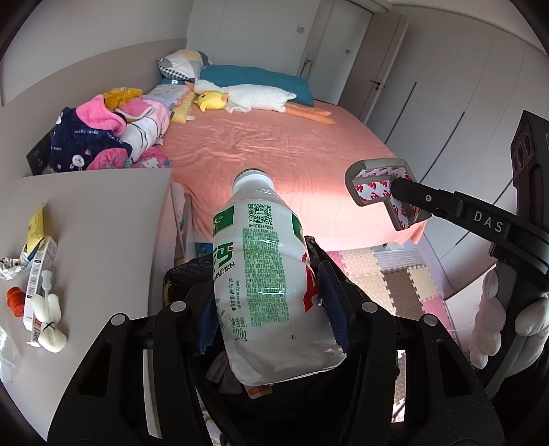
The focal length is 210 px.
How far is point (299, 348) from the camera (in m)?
0.082
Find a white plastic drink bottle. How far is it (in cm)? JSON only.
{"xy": [264, 274], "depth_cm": 9.1}
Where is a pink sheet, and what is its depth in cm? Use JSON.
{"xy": [275, 148], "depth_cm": 107.4}
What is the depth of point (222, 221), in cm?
10.7
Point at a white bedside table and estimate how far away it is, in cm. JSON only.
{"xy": [96, 223], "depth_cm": 24.6}
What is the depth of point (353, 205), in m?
0.998
